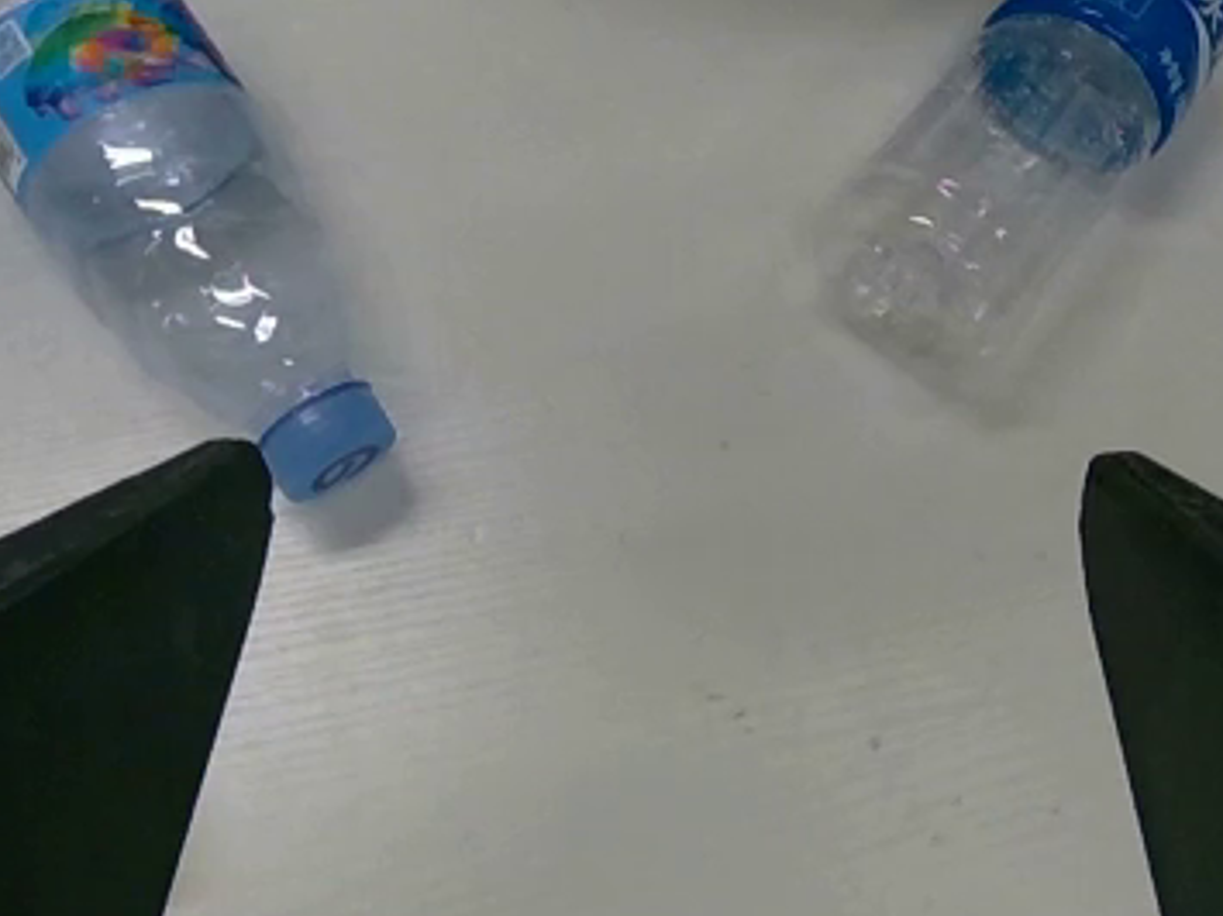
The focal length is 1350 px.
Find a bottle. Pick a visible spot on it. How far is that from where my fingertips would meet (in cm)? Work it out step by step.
Where the fingertips would meet: at (667, 474), depth ≈ 14.9 cm
Bottle: at (105, 111), depth ≈ 32.9 cm
Ahead = object depth - fingertip depth = 32.9 - 14.9 = 18.0 cm
Right of the fingertips ≈ -14.5 cm
Down from the fingertips ≈ -6.8 cm
Straight-line distance = sqrt(ahead^2 + right^2 + down^2) = sqrt(18.0^2 + (-14.5)^2 + (-6.8)^2) = 24.1 cm
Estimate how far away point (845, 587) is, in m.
0.363
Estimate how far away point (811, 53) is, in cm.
44.2
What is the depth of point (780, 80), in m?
0.435
